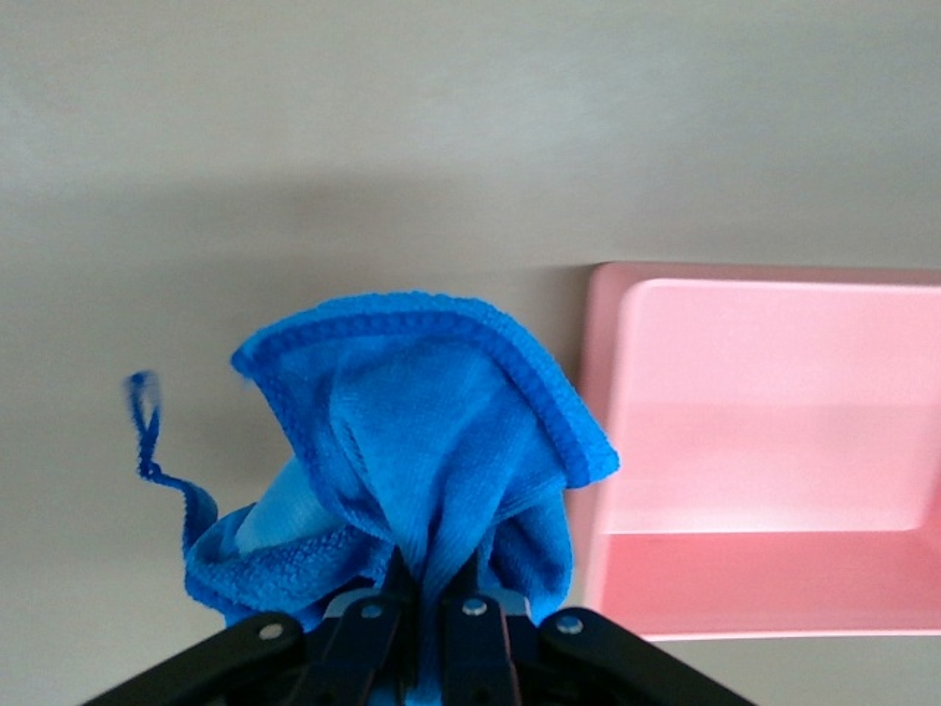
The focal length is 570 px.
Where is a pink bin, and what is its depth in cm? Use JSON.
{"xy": [765, 440], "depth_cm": 43.1}
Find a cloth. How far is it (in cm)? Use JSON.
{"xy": [413, 456], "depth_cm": 14.5}
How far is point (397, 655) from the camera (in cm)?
11.0
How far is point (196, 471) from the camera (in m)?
0.416
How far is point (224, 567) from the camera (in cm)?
16.8
